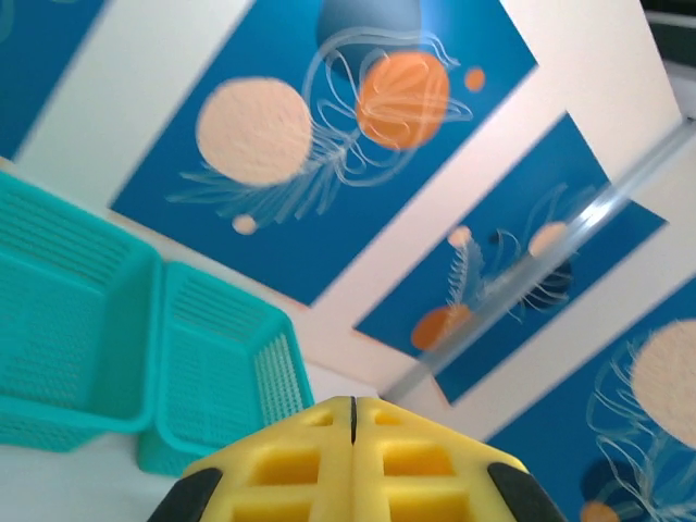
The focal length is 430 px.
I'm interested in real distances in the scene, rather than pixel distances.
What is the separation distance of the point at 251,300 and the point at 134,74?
40.7 centimetres

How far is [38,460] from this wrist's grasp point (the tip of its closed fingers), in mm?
509

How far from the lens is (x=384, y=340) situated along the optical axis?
1016 millimetres

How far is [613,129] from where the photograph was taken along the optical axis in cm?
86.9

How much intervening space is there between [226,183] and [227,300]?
216 mm

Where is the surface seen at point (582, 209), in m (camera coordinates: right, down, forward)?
(0.534, -0.117, 0.971)

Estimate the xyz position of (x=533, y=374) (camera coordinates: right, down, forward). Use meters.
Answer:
(0.401, 0.248, 0.923)

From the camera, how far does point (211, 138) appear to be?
629 millimetres

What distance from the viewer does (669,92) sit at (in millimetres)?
861

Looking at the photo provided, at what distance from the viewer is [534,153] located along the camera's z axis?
0.835 m

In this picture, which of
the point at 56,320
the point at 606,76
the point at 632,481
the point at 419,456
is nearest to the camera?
the point at 419,456

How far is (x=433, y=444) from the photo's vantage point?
71 millimetres

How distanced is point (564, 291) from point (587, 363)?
6.59 inches

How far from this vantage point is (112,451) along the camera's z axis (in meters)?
0.504

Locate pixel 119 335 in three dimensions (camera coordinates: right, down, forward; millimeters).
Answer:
(-315, 103, 583)

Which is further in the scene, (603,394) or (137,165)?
(603,394)

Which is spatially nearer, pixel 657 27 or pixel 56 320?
pixel 56 320

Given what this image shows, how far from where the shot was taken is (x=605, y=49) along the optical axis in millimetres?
753

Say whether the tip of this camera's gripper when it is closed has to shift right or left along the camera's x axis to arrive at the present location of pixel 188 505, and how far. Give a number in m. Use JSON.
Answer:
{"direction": "left", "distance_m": 0.023}

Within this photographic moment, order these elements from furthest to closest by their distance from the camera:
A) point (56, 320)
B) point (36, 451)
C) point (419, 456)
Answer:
point (56, 320)
point (36, 451)
point (419, 456)

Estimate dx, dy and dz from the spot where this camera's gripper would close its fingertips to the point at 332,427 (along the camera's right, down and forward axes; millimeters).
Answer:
(-5, -5, -17)

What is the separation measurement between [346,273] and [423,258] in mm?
171

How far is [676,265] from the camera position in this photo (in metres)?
0.820

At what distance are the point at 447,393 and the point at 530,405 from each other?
20.7 cm

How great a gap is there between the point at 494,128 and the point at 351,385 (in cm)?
65.1

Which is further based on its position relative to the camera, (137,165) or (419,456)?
(137,165)

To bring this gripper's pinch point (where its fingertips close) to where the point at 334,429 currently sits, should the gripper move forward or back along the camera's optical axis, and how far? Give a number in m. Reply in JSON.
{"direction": "back", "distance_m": 0.017}
